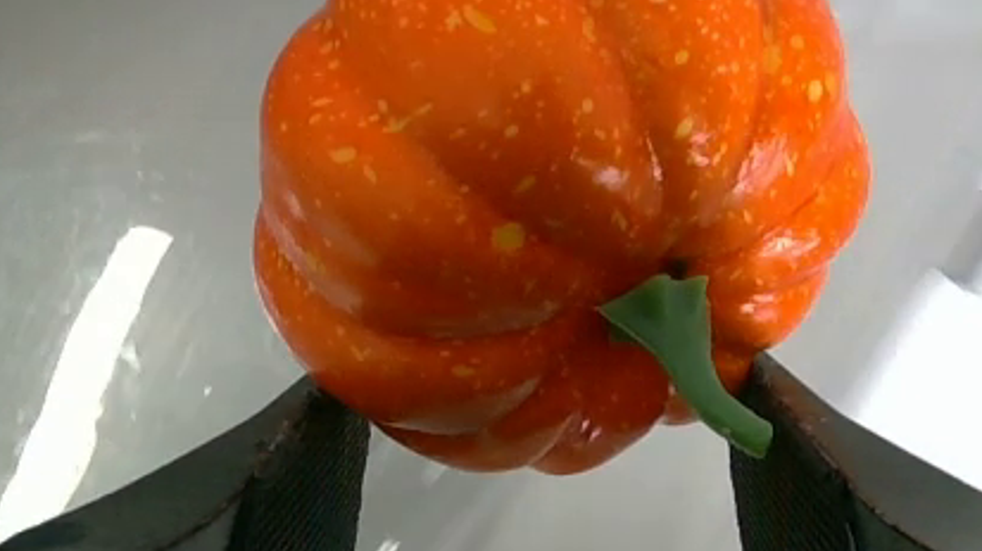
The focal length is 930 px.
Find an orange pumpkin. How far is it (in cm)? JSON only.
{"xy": [557, 103], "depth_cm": 9.6}
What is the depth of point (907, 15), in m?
0.403
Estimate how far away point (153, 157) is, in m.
0.225
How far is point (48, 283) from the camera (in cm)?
21.7
